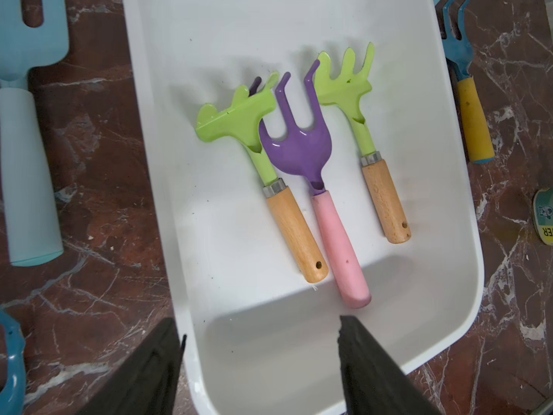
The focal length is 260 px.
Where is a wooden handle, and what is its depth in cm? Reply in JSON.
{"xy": [284, 207], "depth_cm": 21.2}
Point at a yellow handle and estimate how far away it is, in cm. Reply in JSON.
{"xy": [479, 148], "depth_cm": 32.1}
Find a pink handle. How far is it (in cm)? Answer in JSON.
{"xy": [342, 258], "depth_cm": 22.6}
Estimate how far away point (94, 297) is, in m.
0.18
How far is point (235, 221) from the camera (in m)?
0.22
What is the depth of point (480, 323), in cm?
31.8
